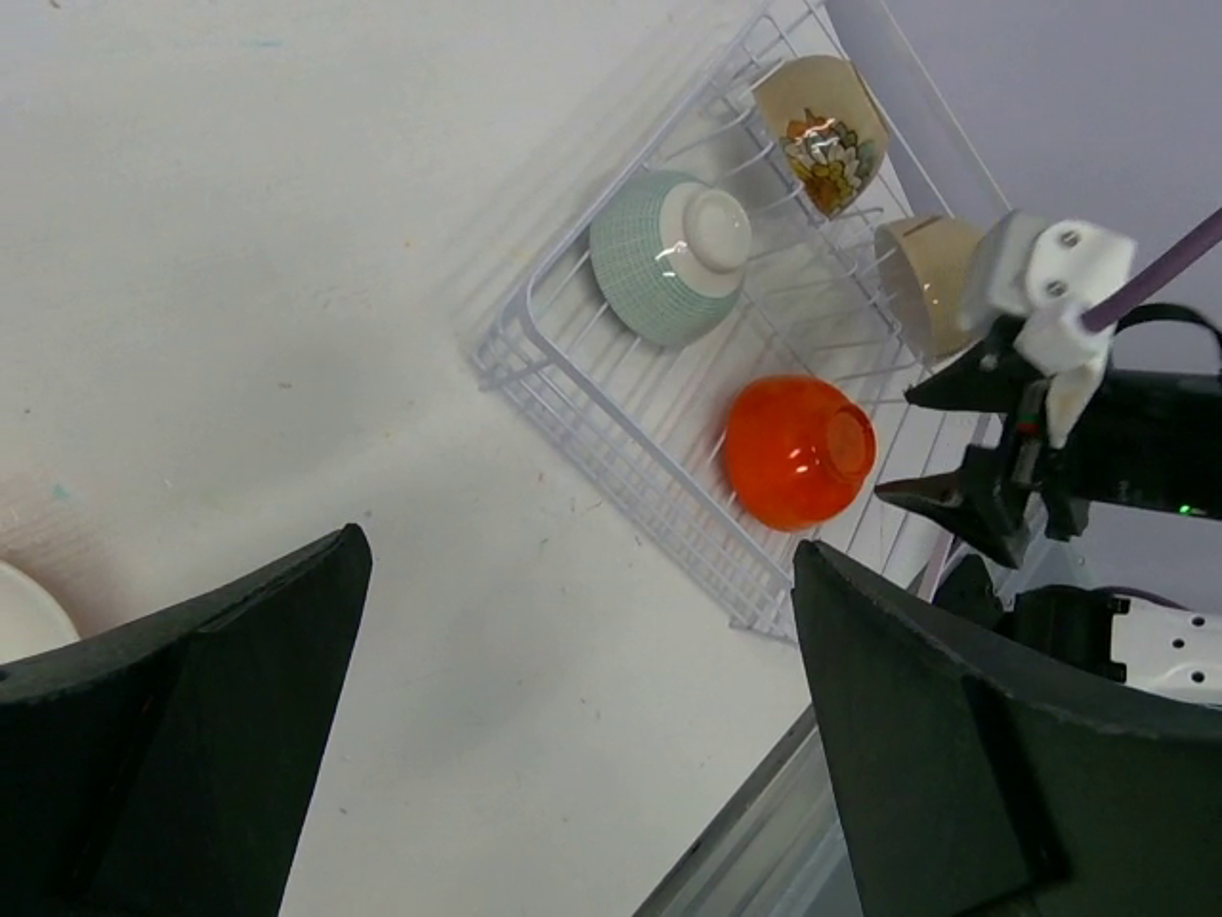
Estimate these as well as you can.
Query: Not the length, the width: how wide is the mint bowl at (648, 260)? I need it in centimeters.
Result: 10.0 cm or so.
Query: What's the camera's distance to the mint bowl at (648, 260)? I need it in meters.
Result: Looks like 0.432 m.
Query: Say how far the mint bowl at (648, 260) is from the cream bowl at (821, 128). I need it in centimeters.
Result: Around 15.9 cm.
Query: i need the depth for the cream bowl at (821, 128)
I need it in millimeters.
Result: 479 mm from the camera.
